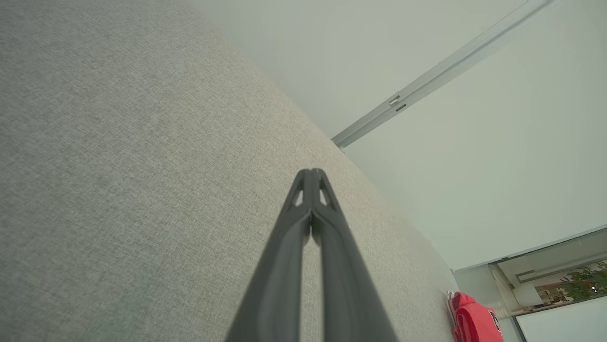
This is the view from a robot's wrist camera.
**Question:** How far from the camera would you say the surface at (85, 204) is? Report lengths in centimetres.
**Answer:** 14.5 cm.

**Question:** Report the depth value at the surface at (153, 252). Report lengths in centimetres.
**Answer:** 16.0 cm.

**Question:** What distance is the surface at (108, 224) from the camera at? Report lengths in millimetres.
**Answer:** 149 mm.

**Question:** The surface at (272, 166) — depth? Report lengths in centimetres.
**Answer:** 29.2 cm.

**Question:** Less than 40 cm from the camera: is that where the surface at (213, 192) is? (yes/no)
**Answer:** Yes.

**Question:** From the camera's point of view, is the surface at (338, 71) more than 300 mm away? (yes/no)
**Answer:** Yes.

